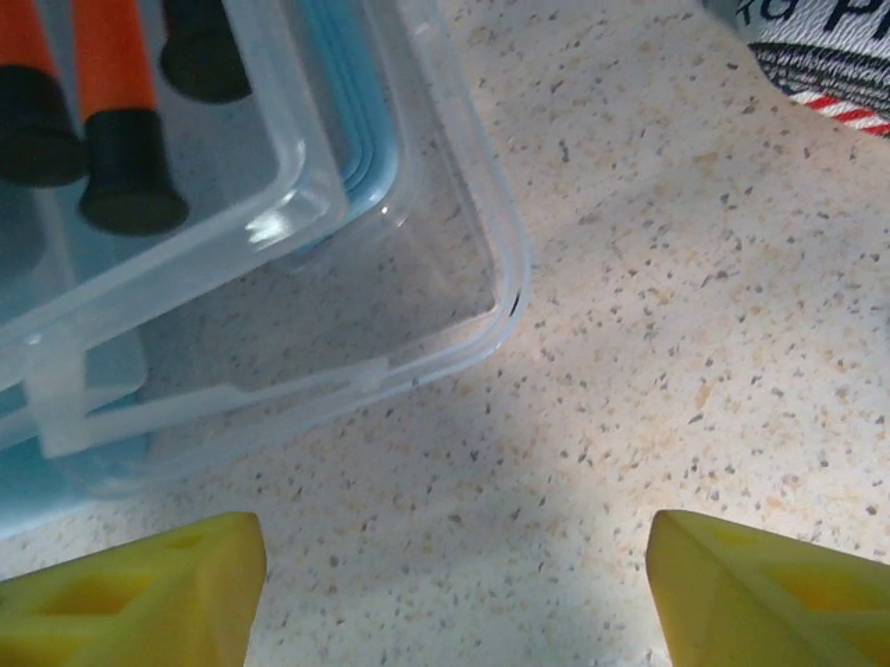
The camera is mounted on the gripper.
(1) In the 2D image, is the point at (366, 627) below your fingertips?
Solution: Yes.
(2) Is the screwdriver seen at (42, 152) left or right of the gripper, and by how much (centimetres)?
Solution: 7.3 cm left.
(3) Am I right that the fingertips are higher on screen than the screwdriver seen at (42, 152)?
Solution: No.
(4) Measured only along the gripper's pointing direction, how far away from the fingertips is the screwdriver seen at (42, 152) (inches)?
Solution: 1.3 in.
